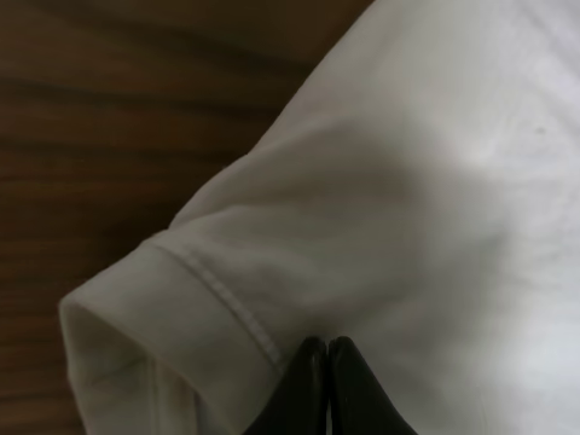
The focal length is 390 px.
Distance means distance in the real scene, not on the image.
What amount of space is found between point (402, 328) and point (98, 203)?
0.089 m

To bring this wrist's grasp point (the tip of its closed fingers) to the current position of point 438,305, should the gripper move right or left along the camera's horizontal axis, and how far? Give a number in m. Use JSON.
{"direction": "right", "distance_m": 0.037}

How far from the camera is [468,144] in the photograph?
11.6 cm

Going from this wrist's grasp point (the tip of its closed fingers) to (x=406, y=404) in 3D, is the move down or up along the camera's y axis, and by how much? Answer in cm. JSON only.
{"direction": "down", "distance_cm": 2.1}

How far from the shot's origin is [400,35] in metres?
0.114

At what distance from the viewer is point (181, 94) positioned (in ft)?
0.355

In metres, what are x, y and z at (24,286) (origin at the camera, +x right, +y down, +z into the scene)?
(-0.063, 0.017, 0.100)

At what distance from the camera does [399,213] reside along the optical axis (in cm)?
11.3

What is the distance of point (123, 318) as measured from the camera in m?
0.097

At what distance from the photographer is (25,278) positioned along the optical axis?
0.330 feet

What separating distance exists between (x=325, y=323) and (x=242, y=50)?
79 millimetres

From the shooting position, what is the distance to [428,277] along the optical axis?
0.115 metres

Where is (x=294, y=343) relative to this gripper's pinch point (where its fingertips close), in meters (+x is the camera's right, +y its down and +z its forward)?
(-0.007, 0.000, 0.009)

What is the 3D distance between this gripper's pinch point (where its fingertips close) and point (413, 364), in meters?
0.035

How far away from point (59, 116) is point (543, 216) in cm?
14.4

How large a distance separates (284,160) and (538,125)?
0.083 m

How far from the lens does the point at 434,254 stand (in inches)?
4.51

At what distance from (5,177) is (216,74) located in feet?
0.191

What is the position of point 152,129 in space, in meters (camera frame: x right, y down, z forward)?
(-0.036, -0.023, 0.107)

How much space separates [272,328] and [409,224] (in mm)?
49

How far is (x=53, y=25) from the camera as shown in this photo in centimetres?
10.8

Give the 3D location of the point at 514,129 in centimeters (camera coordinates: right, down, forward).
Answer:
(7.1, -2.8, 11.8)
